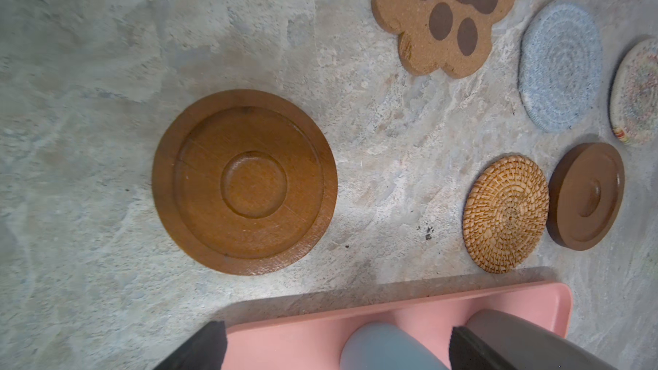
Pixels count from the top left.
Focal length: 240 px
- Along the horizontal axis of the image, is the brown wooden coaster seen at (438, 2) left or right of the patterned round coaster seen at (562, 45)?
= left
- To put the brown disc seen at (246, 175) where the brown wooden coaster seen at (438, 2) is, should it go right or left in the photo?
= right
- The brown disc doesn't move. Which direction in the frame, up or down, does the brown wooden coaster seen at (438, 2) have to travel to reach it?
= down
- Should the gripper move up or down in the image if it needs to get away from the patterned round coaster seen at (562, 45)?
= down
